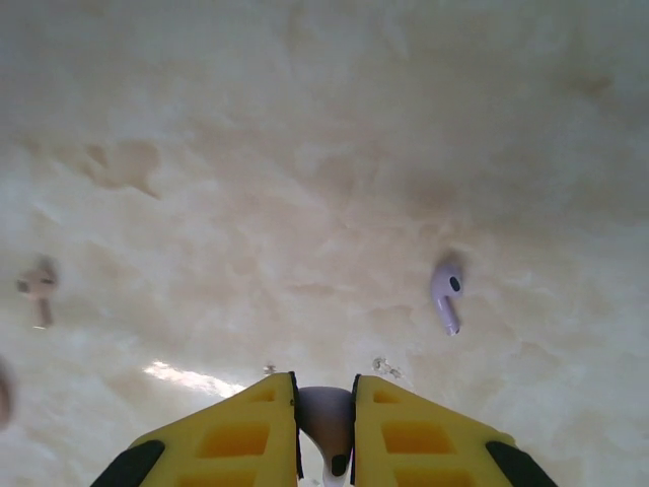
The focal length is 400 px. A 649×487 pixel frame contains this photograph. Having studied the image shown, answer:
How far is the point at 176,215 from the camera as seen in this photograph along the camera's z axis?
198 mm

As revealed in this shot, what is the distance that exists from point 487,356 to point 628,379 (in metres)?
0.061

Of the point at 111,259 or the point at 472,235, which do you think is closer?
the point at 472,235

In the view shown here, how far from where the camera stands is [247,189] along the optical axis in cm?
19.2

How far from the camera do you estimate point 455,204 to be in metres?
0.179

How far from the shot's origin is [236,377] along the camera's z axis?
7.89 inches

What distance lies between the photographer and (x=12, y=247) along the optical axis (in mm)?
212

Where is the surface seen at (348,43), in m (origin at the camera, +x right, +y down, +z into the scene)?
(0.011, -0.093, 0.180)

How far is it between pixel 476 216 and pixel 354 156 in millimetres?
61

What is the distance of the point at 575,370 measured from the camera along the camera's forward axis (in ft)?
0.583

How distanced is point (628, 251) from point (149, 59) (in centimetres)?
23.7

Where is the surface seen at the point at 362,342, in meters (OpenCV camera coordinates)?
(0.018, 0.045, 0.190)

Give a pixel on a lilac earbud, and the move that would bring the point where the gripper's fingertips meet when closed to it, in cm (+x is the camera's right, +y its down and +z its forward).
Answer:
[325, 416], offset (-0.1, 0.1, -0.8)

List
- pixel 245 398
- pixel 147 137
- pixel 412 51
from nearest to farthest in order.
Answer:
1. pixel 245 398
2. pixel 412 51
3. pixel 147 137

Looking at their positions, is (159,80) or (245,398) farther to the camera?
(159,80)

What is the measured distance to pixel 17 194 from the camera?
0.209 meters

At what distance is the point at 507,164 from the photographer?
0.573 ft

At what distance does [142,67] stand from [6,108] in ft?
0.259
